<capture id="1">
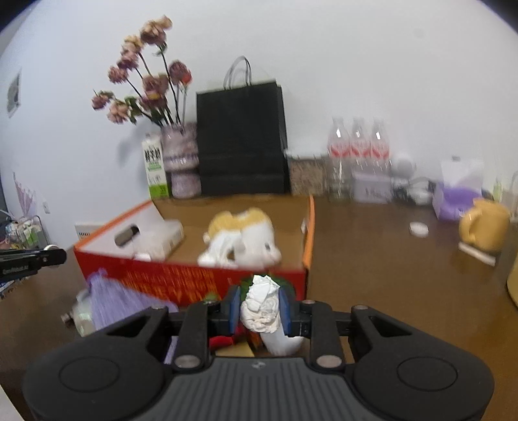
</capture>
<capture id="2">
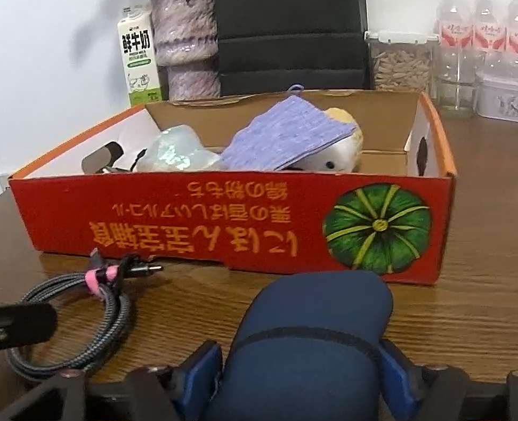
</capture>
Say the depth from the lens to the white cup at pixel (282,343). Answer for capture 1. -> Approximately 20.0 centimeters
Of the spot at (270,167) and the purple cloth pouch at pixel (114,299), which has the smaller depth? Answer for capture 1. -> The purple cloth pouch at pixel (114,299)
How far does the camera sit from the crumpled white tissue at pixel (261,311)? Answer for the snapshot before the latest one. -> Approximately 12.1 centimeters
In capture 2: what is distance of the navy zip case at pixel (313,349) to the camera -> Approximately 11.4 centimeters
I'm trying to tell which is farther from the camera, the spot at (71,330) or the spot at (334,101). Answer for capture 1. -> The spot at (334,101)
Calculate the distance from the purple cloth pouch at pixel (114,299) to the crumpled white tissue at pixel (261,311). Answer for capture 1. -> Approximately 16.8 centimeters
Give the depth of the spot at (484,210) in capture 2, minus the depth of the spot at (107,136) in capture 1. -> -56.3 centimeters
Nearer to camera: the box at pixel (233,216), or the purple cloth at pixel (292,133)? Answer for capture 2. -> The box
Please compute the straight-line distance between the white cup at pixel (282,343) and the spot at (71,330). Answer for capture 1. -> Approximately 27.0 centimeters
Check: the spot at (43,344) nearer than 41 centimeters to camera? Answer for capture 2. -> Yep
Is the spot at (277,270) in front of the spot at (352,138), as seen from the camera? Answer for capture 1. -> Yep
